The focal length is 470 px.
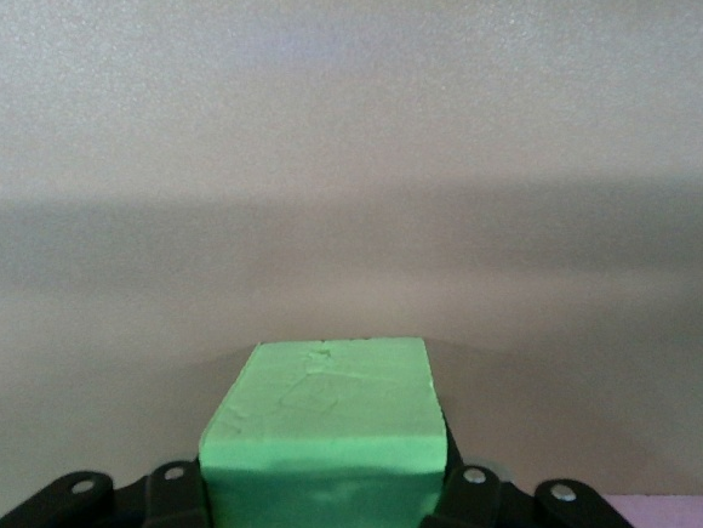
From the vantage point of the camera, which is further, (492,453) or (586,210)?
(492,453)

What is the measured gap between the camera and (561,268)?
15.4 centimetres

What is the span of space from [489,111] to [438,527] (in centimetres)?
11.3

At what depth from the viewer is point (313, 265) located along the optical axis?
0.157m

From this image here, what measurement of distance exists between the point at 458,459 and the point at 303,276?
74 mm

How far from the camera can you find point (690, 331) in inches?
6.26

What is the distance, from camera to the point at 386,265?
0.511 feet

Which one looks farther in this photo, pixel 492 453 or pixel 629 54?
pixel 492 453

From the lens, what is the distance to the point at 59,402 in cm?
17.5

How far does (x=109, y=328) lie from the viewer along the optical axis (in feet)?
0.545

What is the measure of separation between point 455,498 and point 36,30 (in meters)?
0.171

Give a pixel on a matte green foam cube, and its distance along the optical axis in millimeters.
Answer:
(324, 440), 108 millimeters

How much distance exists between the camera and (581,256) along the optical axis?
0.500ft

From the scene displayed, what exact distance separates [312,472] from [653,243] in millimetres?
129

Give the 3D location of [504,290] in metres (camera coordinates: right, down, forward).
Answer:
(0.052, 0.009, 0.157)

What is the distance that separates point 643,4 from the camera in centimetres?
13.2

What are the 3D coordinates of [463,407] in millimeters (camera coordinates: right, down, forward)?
(41, 52, 170)

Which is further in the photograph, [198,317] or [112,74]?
[198,317]
